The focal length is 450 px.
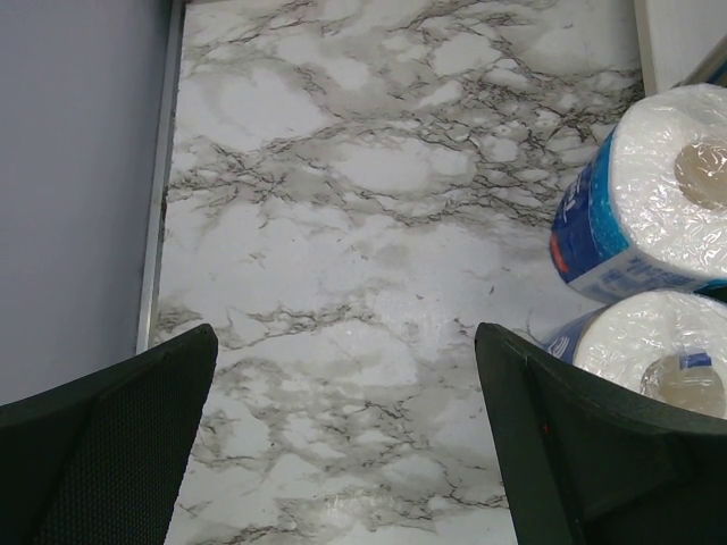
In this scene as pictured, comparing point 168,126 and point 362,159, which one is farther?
point 168,126

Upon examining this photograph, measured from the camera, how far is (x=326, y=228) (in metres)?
0.367

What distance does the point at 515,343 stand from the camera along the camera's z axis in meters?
0.119

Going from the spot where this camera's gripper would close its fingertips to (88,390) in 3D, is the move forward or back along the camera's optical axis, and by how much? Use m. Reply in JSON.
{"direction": "back", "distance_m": 0.060}

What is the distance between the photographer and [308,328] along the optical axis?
13.83 inches

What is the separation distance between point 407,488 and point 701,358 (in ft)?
0.665

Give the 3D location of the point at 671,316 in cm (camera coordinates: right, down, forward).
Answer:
(15.4, 1.9, 22.3)

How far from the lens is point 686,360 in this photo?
0.218m

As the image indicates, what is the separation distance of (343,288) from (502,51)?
9.73 inches

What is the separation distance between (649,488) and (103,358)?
1.351 ft

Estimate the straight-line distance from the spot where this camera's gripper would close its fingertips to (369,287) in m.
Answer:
0.204

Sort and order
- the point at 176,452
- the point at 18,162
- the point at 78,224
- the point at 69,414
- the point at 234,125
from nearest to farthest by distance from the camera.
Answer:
the point at 69,414 < the point at 176,452 < the point at 18,162 < the point at 78,224 < the point at 234,125

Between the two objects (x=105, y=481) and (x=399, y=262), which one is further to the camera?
(x=399, y=262)

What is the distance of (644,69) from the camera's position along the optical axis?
0.307 m

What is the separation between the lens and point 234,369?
0.352 meters

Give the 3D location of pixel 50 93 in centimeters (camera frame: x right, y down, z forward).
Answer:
(-22.8, -13.3, 31.6)

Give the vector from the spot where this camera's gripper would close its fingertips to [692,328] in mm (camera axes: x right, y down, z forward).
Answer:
(170, 7, 71)

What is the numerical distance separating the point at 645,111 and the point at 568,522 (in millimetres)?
237

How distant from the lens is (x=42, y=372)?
1.027ft

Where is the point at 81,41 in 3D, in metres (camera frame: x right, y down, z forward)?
(-0.223, -0.185, 0.343)

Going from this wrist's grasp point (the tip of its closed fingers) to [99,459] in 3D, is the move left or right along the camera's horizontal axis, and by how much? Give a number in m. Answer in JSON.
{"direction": "left", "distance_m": 0.044}

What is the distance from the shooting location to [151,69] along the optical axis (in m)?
0.431

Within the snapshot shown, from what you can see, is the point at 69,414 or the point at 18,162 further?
the point at 18,162

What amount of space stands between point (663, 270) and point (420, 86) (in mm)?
248

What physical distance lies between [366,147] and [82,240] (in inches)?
9.47

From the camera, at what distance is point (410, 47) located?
0.394 m

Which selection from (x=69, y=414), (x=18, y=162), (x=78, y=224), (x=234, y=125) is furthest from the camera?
(x=234, y=125)
